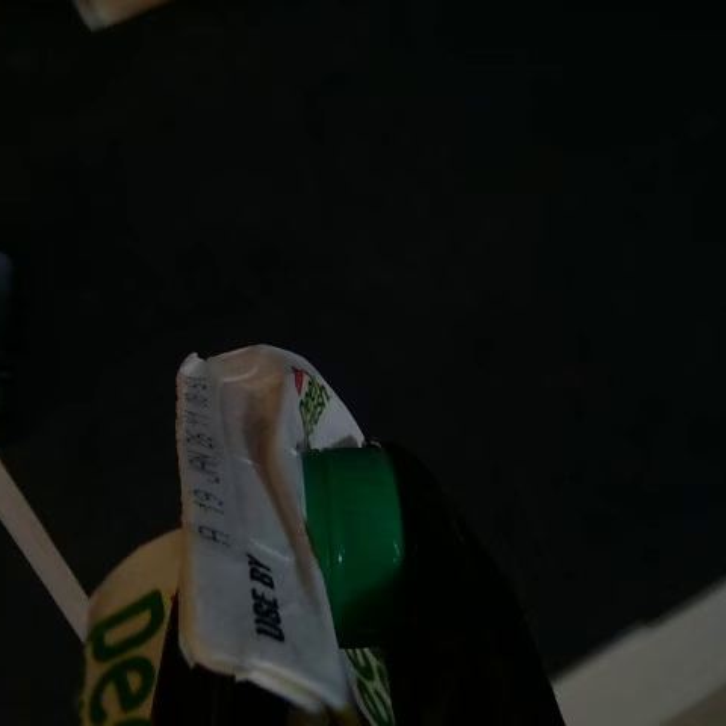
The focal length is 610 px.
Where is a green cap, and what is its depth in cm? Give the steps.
Pixel: (354, 522)
Opposite edges: (346, 449), (367, 644)
Apparent size = √((367 − 346)² + (644 − 449)²) = 196 px
Actual size ≈ 2.4 cm
Distance from the camera = focal length × actual size ÷ apparent size = 610 × 2.4 ÷ 196 = 7.5 cm
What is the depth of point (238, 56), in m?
0.48
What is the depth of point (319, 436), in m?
0.09
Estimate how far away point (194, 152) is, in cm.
47.4
